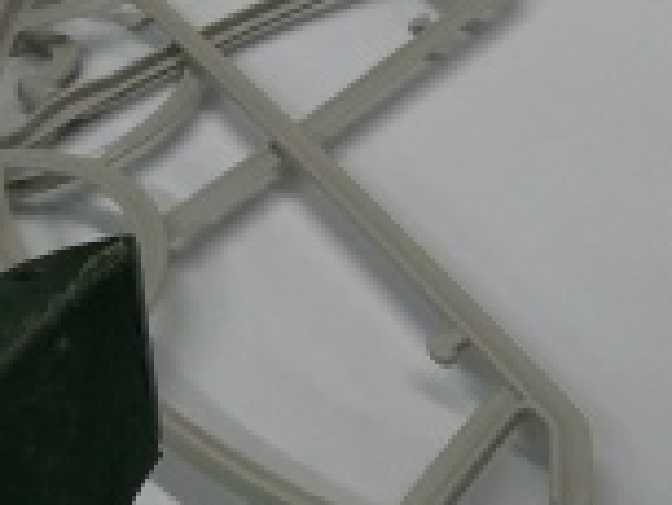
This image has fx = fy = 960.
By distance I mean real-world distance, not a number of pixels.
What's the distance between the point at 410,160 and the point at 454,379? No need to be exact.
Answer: 10cm
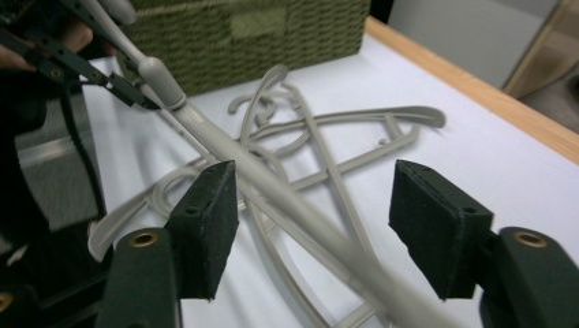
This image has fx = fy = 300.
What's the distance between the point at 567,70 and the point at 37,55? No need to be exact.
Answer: 211cm
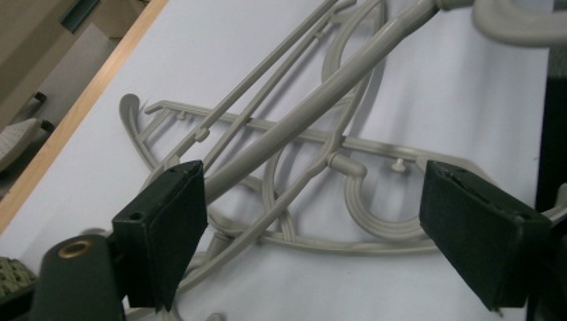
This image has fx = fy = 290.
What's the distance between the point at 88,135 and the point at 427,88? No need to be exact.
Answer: 40cm
